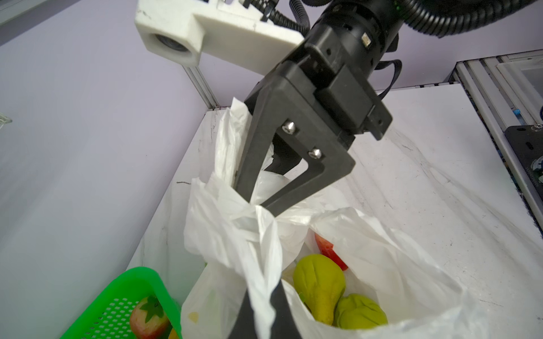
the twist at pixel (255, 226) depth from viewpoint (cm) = 9.5
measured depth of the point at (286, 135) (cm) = 10.8
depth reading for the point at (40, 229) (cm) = 31.8
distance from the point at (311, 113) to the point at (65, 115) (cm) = 46.7
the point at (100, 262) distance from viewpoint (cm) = 39.5
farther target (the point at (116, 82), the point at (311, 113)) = point at (116, 82)
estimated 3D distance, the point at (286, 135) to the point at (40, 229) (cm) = 45.6
